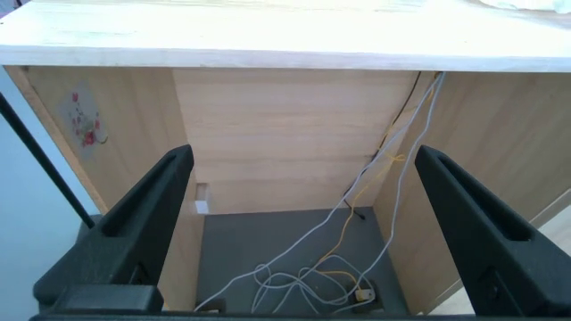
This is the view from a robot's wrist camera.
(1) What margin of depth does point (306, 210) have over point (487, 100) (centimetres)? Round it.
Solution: 58
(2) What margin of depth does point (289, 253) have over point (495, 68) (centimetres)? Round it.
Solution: 88
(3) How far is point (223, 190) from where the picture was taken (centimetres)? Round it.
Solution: 113
